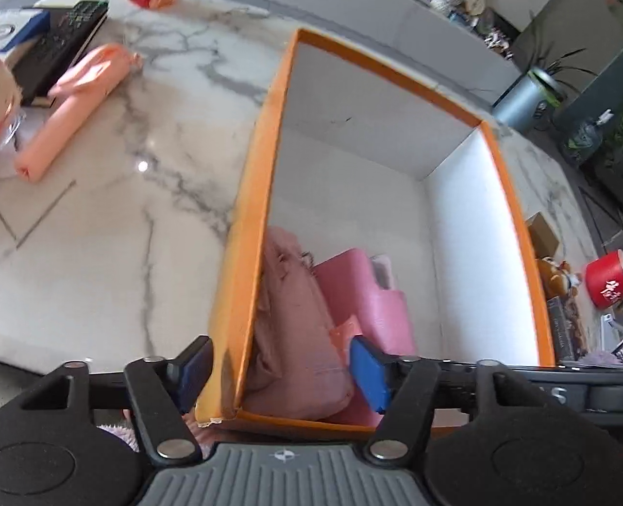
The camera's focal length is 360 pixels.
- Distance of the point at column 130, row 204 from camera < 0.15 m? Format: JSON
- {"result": false}
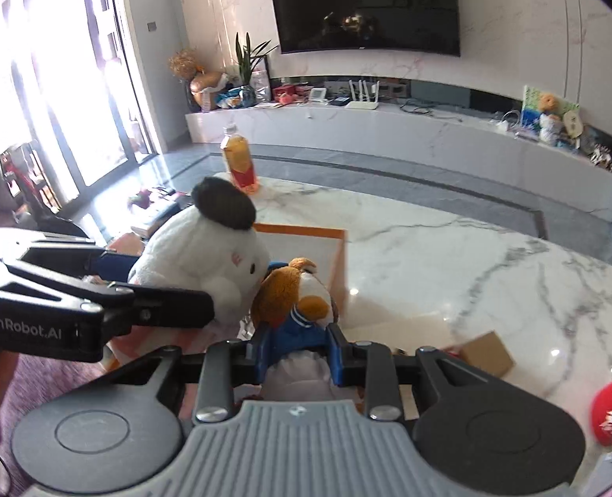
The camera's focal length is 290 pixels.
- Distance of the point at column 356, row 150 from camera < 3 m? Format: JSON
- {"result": true}
